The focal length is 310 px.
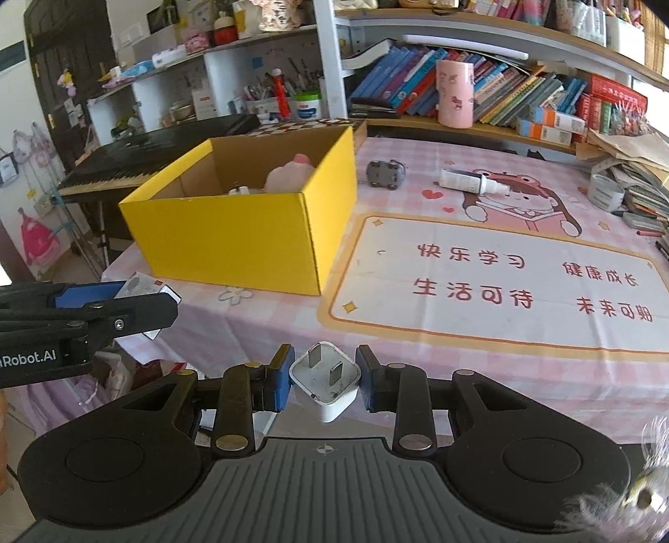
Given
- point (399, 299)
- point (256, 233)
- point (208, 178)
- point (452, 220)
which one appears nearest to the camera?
point (256, 233)

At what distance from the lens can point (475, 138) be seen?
0.649m

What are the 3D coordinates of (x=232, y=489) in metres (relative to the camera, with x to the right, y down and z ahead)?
(-0.015, 0.036, 0.043)

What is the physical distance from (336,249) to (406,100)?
0.549m

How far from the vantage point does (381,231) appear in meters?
0.392

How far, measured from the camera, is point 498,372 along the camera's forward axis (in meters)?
0.226

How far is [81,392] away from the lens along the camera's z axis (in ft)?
2.457

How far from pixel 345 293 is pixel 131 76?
3.928ft

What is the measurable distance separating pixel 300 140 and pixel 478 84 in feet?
1.683

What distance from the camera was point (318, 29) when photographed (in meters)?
0.548

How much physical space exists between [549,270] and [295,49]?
98.7cm

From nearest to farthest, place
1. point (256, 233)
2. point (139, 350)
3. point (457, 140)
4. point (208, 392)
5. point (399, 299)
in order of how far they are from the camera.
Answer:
point (208, 392), point (256, 233), point (399, 299), point (139, 350), point (457, 140)

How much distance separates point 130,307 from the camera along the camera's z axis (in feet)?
0.393

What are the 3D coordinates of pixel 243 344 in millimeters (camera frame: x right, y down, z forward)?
(-89, 76, 339)

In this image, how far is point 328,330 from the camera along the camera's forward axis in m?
0.284

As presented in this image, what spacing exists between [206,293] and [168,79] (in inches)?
46.10

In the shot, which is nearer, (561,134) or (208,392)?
(208,392)

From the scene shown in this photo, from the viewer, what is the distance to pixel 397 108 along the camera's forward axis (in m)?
0.696

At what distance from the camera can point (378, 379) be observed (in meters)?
0.094

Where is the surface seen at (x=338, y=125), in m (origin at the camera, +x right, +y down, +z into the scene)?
(0.035, -0.344, 0.646)

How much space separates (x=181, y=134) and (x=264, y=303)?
770 millimetres

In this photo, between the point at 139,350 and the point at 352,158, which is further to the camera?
the point at 139,350

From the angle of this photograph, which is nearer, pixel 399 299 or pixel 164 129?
pixel 399 299
